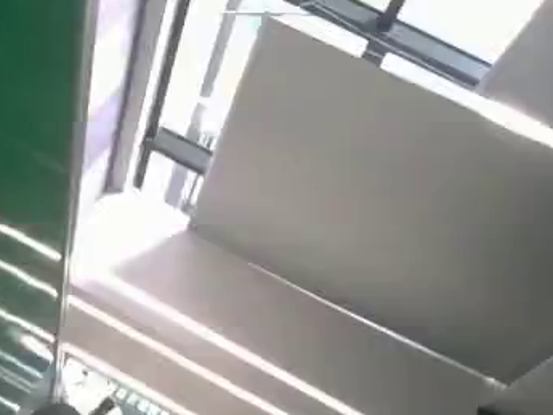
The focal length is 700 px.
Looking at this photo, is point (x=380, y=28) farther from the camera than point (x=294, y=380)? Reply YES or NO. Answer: NO
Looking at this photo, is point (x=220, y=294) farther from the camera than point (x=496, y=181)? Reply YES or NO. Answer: YES
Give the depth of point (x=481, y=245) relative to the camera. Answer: 12.7 feet
